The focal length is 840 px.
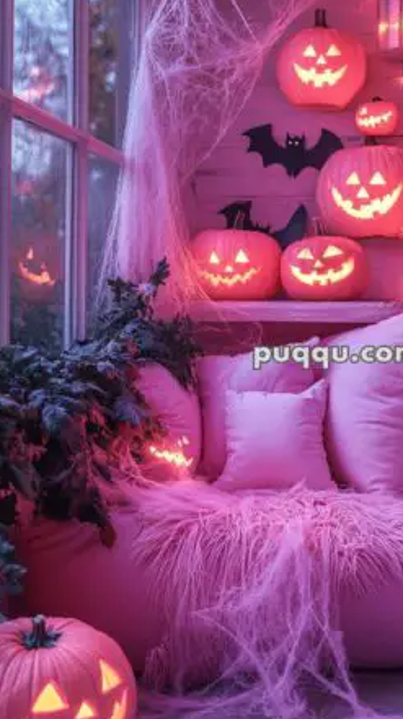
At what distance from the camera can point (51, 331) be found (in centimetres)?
232

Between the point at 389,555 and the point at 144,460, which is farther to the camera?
the point at 144,460

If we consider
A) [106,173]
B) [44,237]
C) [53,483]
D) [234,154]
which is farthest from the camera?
[234,154]

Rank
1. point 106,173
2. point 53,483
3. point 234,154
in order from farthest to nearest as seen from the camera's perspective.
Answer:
point 234,154 > point 106,173 > point 53,483

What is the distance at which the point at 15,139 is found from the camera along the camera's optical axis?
2008 millimetres

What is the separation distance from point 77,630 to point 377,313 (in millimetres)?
1624

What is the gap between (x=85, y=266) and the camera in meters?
2.47

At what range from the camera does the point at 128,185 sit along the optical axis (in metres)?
2.67

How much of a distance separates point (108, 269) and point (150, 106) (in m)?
0.55

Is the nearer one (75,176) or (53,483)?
(53,483)

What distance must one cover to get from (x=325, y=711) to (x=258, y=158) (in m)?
2.02

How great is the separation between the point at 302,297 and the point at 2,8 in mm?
1416

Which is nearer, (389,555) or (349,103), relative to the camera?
(389,555)

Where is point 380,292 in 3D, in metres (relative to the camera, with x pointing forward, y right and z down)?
(3.05, 0.65, -0.24)

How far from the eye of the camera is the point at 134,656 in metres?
1.89

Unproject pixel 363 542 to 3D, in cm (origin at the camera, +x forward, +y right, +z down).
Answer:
(192, 36, 41)

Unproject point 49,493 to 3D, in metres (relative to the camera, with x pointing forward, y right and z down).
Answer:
(1.79, -0.32, 0.28)

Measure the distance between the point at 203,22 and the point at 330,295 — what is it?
997 millimetres

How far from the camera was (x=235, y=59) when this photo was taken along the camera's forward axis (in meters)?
2.80

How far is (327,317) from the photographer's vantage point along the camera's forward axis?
112 inches

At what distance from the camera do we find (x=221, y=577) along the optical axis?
1.86 metres

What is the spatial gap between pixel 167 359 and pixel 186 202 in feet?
2.80

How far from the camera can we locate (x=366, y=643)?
1891 millimetres
